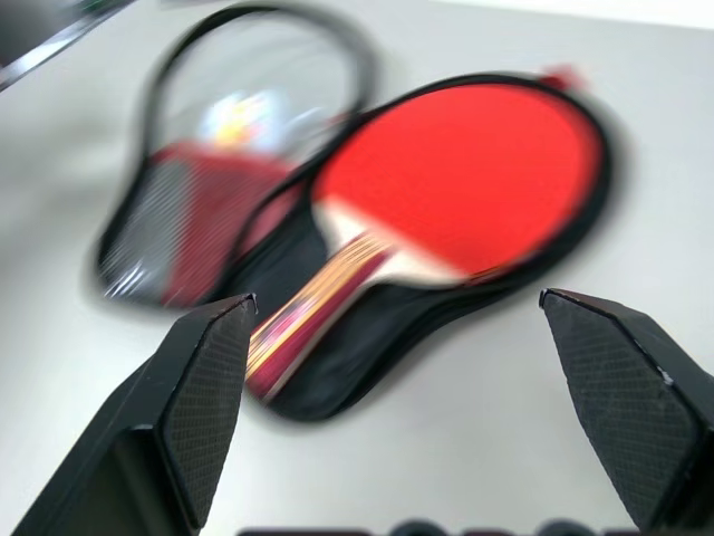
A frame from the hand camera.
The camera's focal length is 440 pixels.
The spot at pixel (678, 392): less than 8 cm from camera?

Yep

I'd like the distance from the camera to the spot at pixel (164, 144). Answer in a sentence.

In this image, the depth of the spot at pixel (164, 144) is roughly 35.6 cm.

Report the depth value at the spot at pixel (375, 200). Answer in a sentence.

Seen from the camera, the spot at pixel (375, 200) lies at a depth of 26.8 cm.

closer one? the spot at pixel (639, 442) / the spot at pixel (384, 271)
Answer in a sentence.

Comparing the spot at pixel (639, 442) and the spot at pixel (384, 271), the smaller distance from the camera belongs to the spot at pixel (639, 442).

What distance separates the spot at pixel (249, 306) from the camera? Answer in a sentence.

Seen from the camera, the spot at pixel (249, 306) lies at a depth of 10.3 cm.

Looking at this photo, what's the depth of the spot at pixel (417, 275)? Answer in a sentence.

The range from the camera to the spot at pixel (417, 275) is 23.2 cm.

